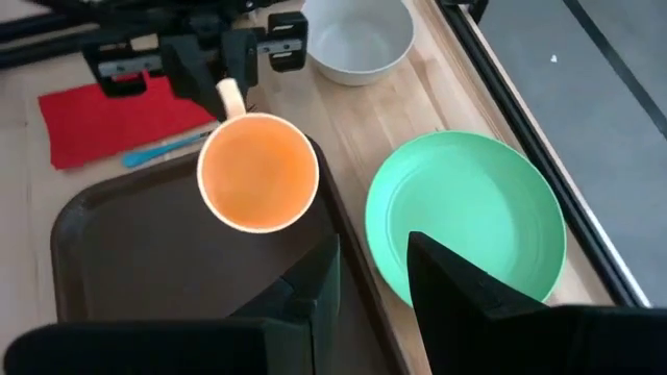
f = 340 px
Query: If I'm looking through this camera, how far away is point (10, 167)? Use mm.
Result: 464 millimeters
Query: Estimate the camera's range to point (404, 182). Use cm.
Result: 46.0 centimeters
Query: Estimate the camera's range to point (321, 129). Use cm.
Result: 49.6 centimeters
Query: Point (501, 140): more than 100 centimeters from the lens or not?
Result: No
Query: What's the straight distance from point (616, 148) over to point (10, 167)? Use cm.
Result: 202.2 centimeters
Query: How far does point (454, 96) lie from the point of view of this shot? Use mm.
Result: 524 millimeters
